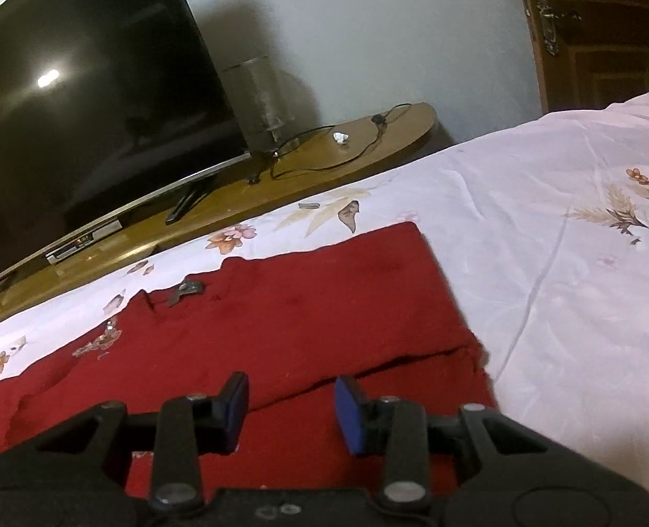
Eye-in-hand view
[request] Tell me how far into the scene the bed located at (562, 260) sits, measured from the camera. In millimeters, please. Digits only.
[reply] 272
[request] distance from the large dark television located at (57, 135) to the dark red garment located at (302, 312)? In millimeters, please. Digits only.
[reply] 870
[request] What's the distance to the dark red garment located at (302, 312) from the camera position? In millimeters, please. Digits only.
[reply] 300
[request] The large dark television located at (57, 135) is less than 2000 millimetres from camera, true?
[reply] yes
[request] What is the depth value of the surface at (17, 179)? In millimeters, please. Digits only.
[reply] 784
